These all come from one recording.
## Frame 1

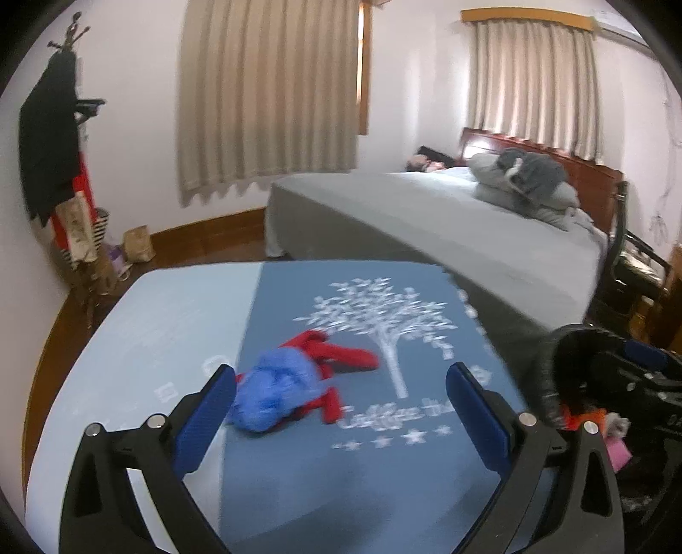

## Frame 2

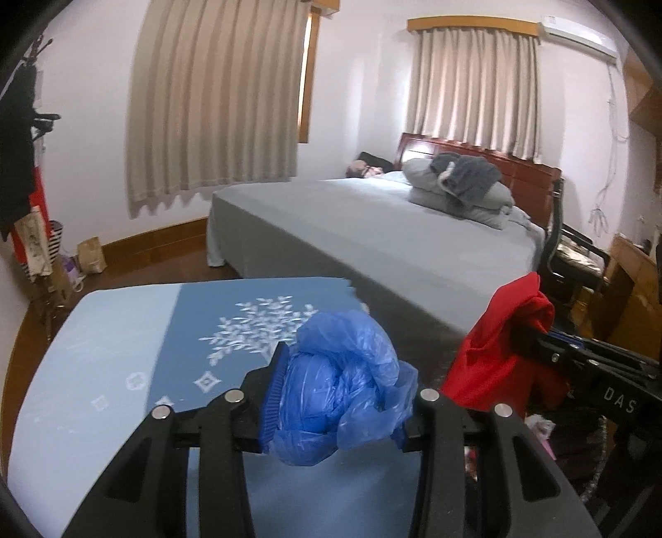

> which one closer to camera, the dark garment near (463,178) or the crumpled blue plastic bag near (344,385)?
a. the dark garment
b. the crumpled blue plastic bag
b.
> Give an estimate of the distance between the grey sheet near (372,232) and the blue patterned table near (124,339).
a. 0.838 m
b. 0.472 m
a.
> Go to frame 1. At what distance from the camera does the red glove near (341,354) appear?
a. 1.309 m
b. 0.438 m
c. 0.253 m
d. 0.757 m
c.
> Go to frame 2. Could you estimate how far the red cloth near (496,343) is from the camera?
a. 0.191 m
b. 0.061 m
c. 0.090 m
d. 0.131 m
d.
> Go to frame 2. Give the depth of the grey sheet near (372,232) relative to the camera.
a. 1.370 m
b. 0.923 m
b.
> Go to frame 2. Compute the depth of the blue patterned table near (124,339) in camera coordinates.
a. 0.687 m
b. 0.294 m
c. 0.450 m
b.
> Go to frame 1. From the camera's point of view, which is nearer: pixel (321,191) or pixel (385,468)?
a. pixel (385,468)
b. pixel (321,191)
a.
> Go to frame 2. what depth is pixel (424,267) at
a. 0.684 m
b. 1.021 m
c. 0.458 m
a.
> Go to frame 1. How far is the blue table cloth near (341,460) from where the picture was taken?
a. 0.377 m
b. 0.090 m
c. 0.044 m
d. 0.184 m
d.
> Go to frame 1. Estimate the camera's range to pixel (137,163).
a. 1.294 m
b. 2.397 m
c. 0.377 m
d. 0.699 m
a.
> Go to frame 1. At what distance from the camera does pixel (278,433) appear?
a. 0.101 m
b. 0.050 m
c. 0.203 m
c.
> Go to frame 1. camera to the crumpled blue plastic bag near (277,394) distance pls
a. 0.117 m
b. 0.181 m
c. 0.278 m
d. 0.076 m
b.
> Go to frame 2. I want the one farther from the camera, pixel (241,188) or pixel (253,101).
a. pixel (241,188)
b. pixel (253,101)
b.
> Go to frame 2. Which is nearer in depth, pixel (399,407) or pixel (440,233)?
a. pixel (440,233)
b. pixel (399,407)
b.
